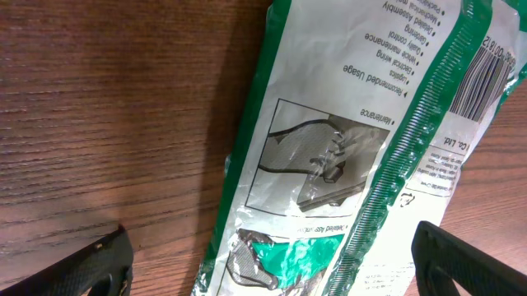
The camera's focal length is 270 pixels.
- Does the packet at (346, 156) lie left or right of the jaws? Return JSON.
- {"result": "right"}
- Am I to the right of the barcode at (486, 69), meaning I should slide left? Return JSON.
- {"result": false}
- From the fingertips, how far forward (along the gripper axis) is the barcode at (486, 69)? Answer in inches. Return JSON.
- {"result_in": 1.7}
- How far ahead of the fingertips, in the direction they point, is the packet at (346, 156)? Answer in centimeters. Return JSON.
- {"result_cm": 1.8}
